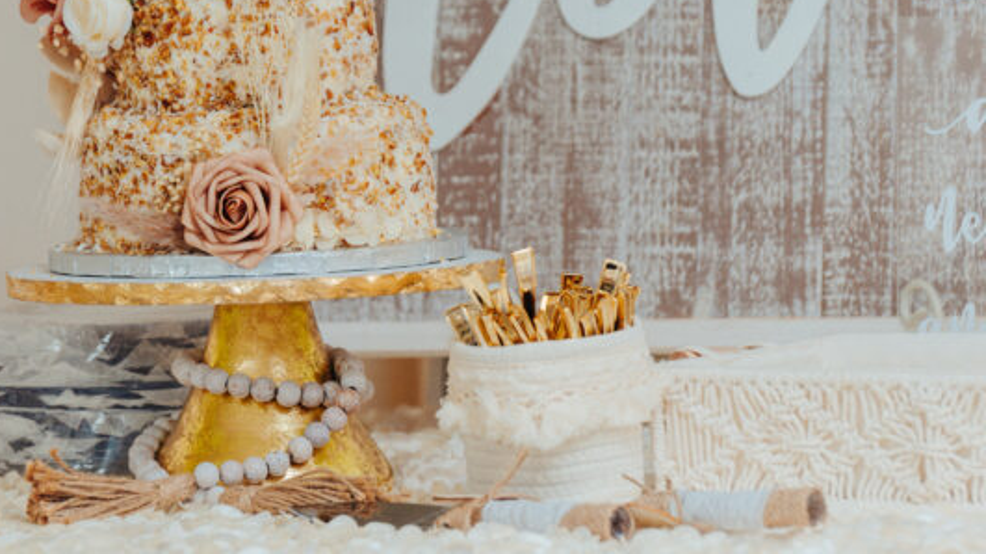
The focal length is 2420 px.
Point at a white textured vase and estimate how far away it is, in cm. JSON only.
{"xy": [554, 415], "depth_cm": 133.5}
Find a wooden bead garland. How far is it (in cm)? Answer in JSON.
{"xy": [259, 391], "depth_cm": 146.0}
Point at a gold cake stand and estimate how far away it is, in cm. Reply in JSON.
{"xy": [259, 350], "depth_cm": 148.1}
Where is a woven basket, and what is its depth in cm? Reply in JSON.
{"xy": [832, 419], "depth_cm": 136.5}
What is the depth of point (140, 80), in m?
1.49
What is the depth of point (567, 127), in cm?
177.9
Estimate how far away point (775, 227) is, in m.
1.75
